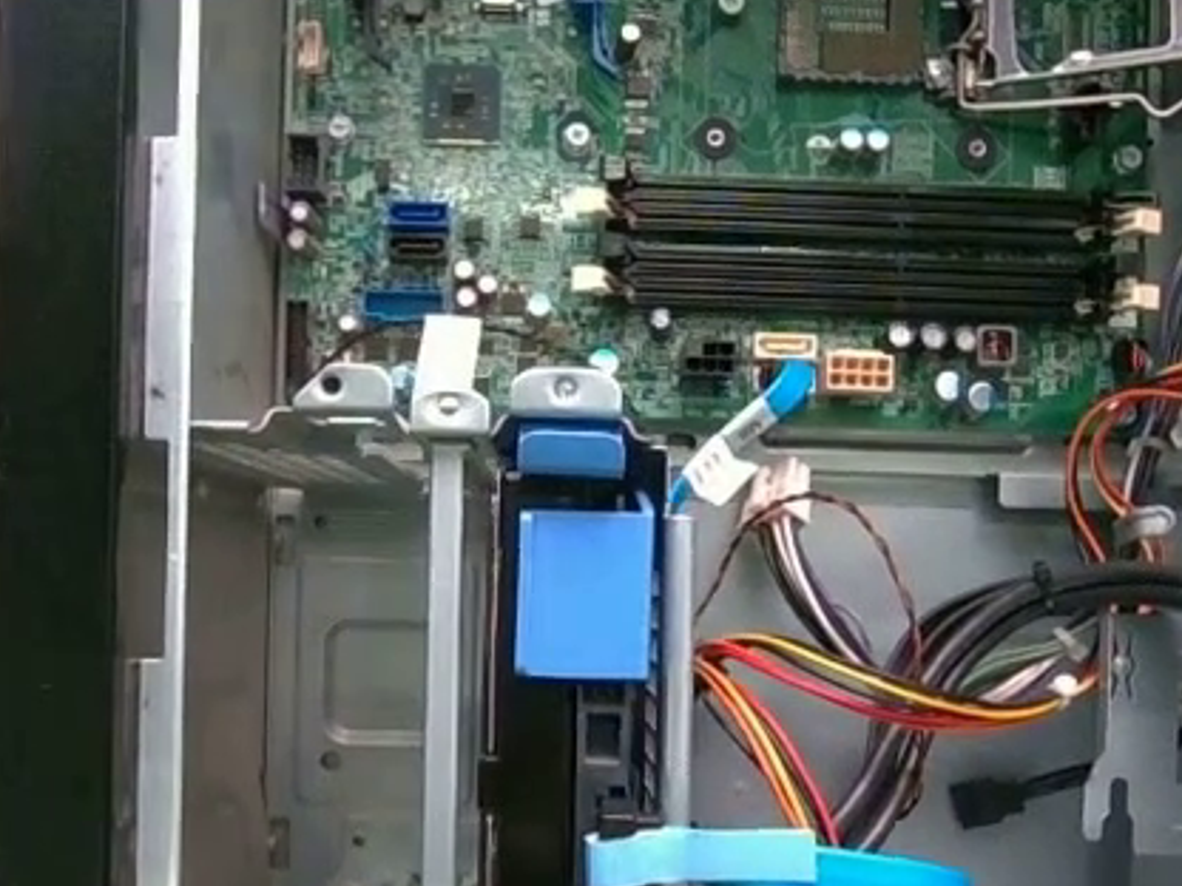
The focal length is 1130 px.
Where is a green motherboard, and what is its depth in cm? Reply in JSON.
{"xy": [629, 123], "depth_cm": 31.5}
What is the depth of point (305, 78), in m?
0.31
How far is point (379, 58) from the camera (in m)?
0.31
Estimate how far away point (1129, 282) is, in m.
0.30
